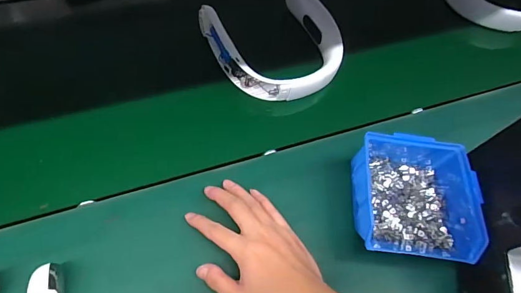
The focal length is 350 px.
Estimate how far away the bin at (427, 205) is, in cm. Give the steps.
Opposite edges: (352, 198), (483, 198)
True size ≈ 15.6 cm
Size in pixels = 483 - 352 = 131 px
Distance = focal length * true size / size in pixels = 350 * 15.6 / 131 = 41.7 cm
